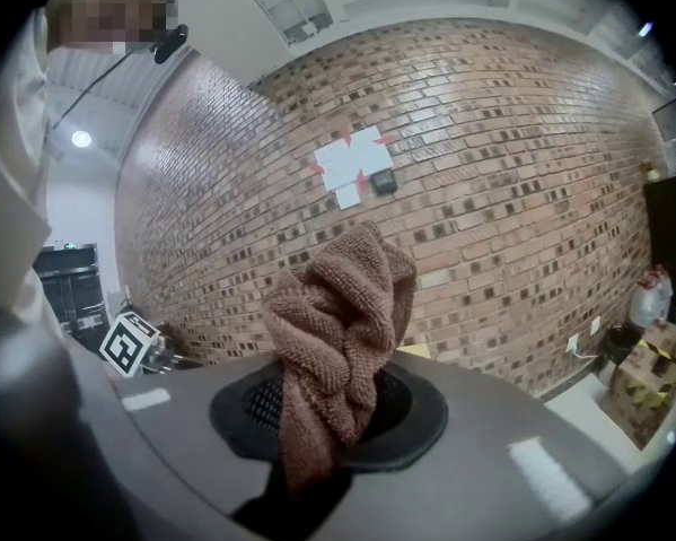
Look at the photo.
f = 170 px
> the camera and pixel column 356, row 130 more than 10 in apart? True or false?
True.
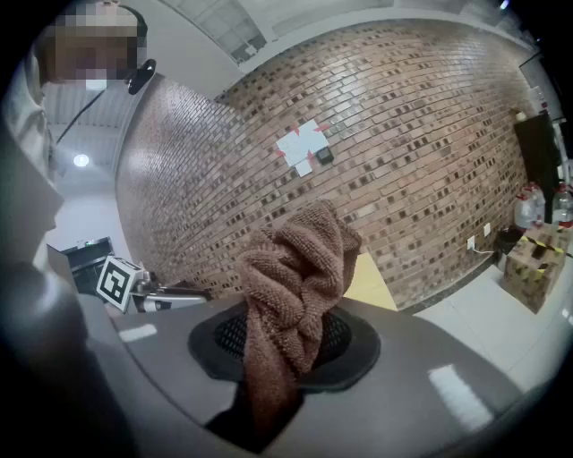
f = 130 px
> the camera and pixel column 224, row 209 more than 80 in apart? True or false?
False.
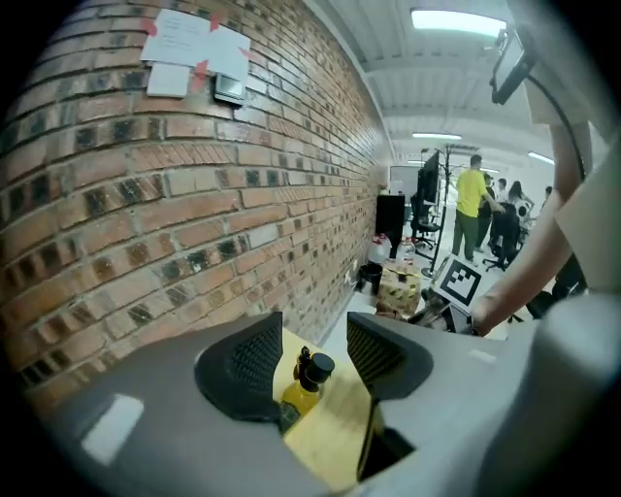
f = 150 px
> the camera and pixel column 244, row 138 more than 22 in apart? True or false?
False.
